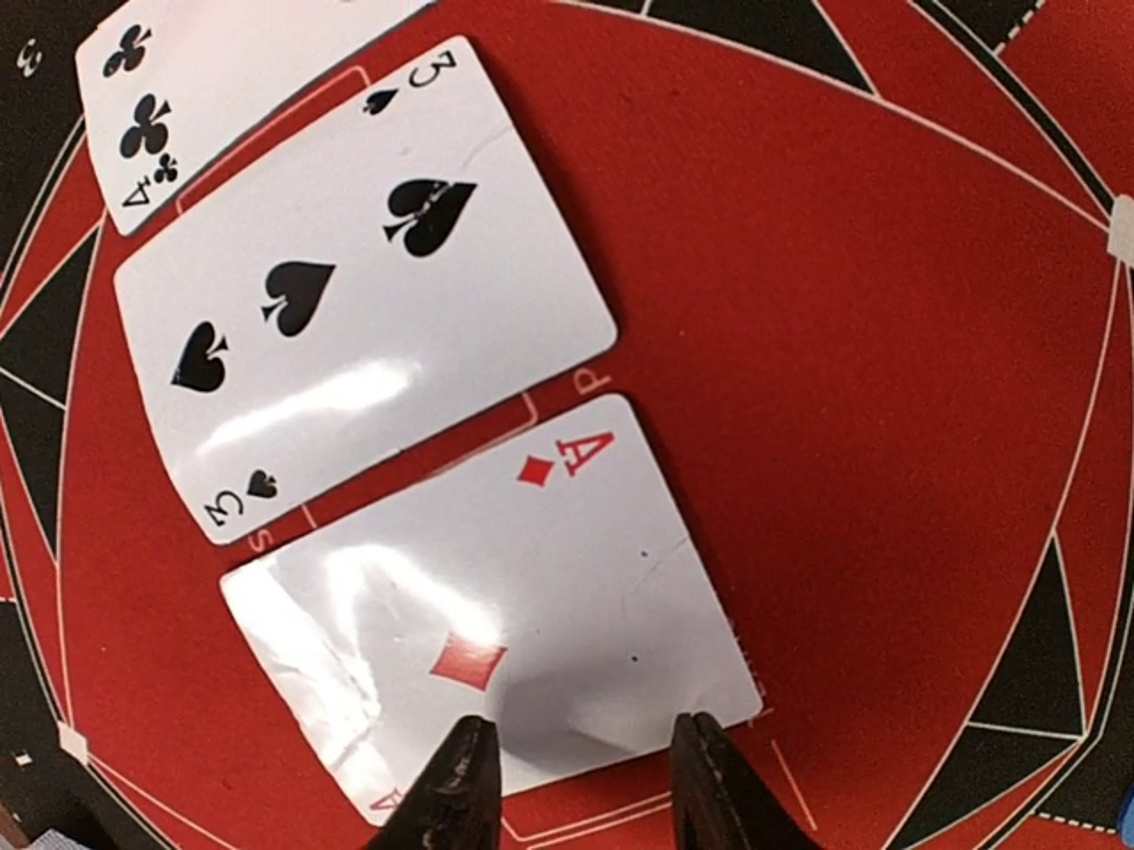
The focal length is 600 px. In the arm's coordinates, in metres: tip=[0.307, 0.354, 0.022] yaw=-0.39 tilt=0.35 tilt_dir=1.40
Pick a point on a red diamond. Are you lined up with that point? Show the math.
Red diamond: pixel (466, 663)
Going straight down, the gripper lands at: (586, 727)
Gap right in the image ≈ -0.020 m
Gap up in the image ≈ 0.012 m
Image right, in the arm's axes = (cos(yaw), sin(yaw)) = (cos(-0.39), sin(-0.39)) = (0.925, -0.380)
Image up, in the arm's axes = (-sin(yaw), cos(yaw)) = (0.380, 0.925)
Move = gap right * image right + gap up * image up = -0.020 * (0.925, -0.380) + 0.012 * (0.380, 0.925) = (-0.014, 0.019) m
Goal = tip + move = (0.307, 0.354) + (-0.014, 0.019) = (0.293, 0.373) m
Distance to move = sqrt((-0.014)^2 + 0.019^2) = 0.024 m
Lined up (within 0.02 m)? 0.024 >= 0.02, so no
